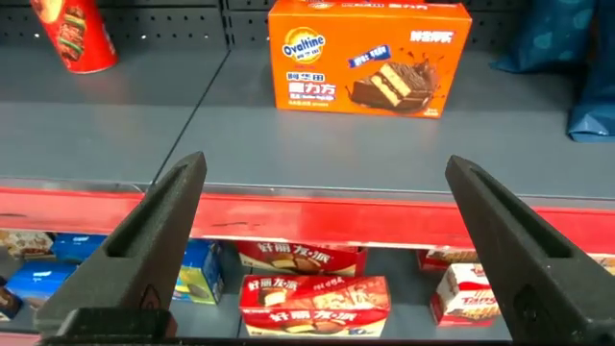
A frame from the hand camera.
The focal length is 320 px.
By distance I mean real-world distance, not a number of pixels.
Q1. Kindly provide the distance between the spot at pixel (378,113) and the spot at pixel (354,100). A rough figure will do.
A1. 27mm

Q2. Is the gap between the camera and the spot at pixel (354,100) smaller than 380mm? True or false?
A2. true

Q3. Can you see whether the spot at pixel (352,225) or the spot at pixel (60,17) is farther from the camera?
A3. the spot at pixel (60,17)

Q4. 600mm: is the spot at pixel (575,231) farther than that from the camera? True or false?
A4. false

Q5. i need the depth for the spot at pixel (609,221)
A rough figure will do.
A5. 234mm

